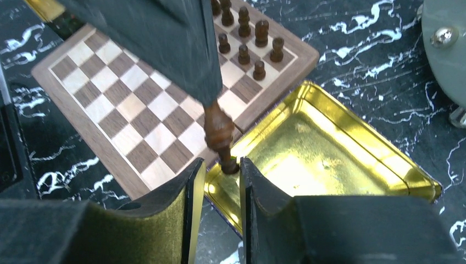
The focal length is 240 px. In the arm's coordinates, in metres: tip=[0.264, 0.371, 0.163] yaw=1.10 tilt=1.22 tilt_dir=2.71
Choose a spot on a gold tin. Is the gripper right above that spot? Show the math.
Gold tin: pixel (329, 159)
Going straight down, the gripper lands at: (220, 162)
Offset right in the picture: about 0.108 m
Offset up in the picture: about 0.033 m
Picture right, in the arm's axes = (cos(yaw), sin(yaw)) = (cos(1.10), sin(1.10)) = (0.454, 0.891)
Picture up, in the arm's axes = (-sin(yaw), cos(yaw)) = (-0.891, 0.454)
Move = offset right * picture right + offset up * picture up = 0.108 * (0.454, 0.891) + 0.033 * (-0.891, 0.454) = (0.020, 0.111) m
Target = tip + move = (0.264, 0.371) + (0.020, 0.111) = (0.284, 0.482) m
Length of the move = sqrt(0.020^2 + 0.111^2) = 0.113 m
Lined up (within 0.02 m)? 0.113 >= 0.02, so no
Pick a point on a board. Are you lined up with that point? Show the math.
Board: pixel (112, 117)
Going straight down, the gripper lands at: (220, 162)
Offset right in the picture: about -0.159 m
Offset up in the picture: about 0.090 m
Picture right, in the arm's axes = (cos(yaw), sin(yaw)) = (cos(1.10), sin(1.10)) = (0.454, 0.891)
Picture up, in the arm's axes = (-sin(yaw), cos(yaw)) = (-0.891, 0.454)
Move = offset right * picture right + offset up * picture up = -0.159 * (0.454, 0.891) + 0.090 * (-0.891, 0.454) = (-0.152, -0.101) m
Target = tip + move = (0.264, 0.371) + (-0.152, -0.101) = (0.112, 0.270) m
Length of the move = sqrt((-0.152)^2 + (-0.101)^2) = 0.182 m
Lined up (within 0.02 m)? 0.182 >= 0.02, so no
